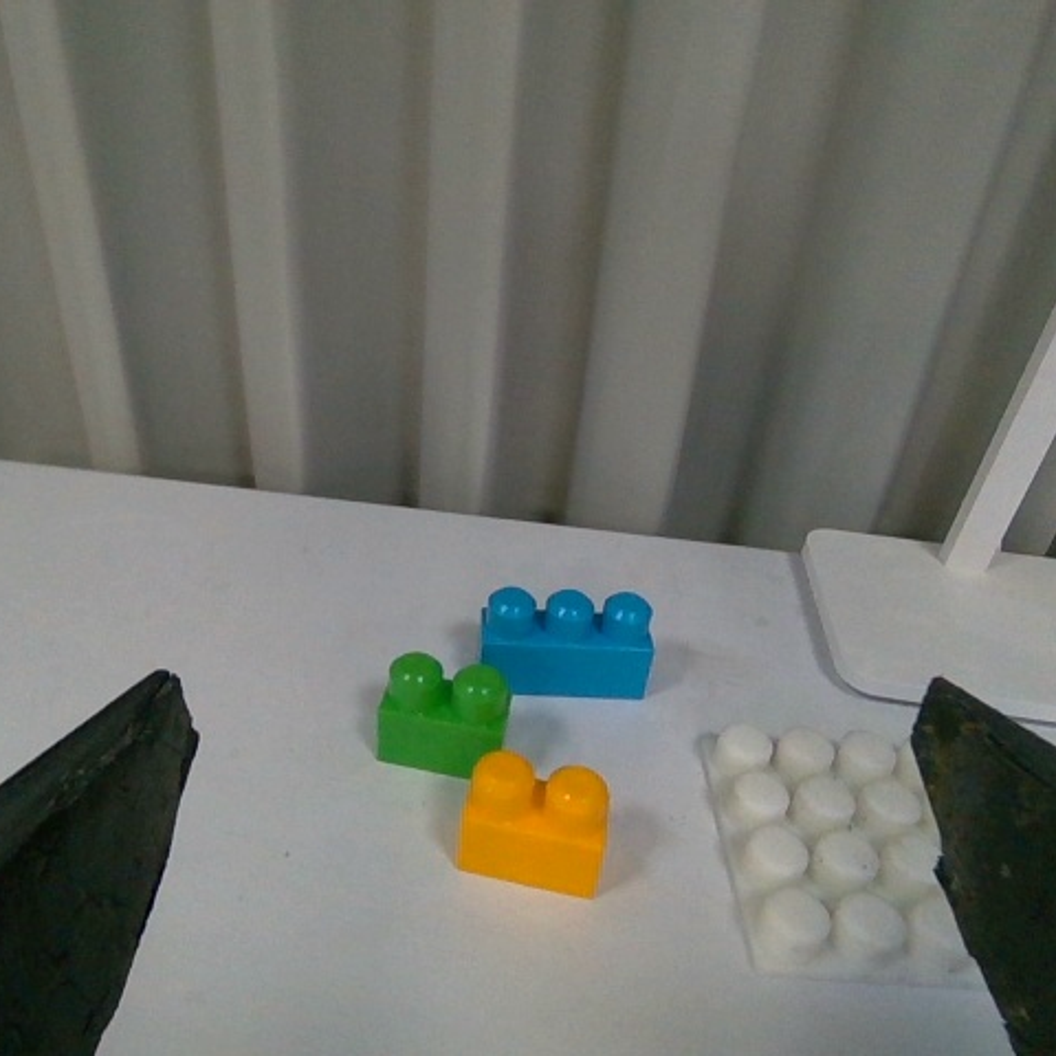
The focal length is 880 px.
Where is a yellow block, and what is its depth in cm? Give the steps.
Position in the image: (535, 823)
Opposite edges: (465, 806), (605, 837)
Size in the image = √((605 − 465)² + (837 − 806)²) = 143 px
Physical size ≈ 6.2 cm
Distance = focal length × physical size ÷ size in the image = 880 × 6.2 ÷ 143 = 38.2 cm
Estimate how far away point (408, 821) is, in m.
0.429
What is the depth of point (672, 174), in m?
0.561
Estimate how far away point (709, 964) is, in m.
0.377
